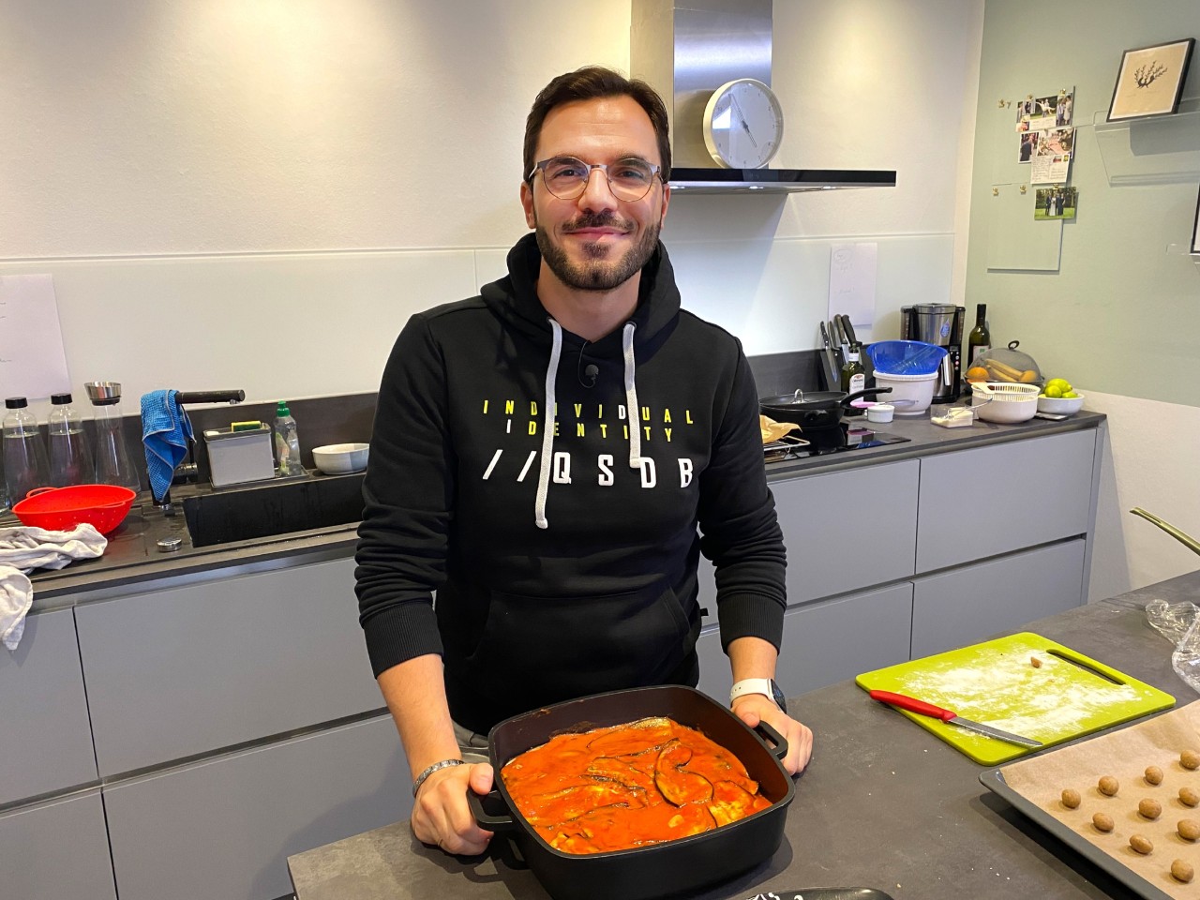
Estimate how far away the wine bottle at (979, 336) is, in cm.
330.3
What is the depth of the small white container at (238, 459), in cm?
217.8
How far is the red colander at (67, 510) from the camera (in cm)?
193.4
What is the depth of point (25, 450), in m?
2.043
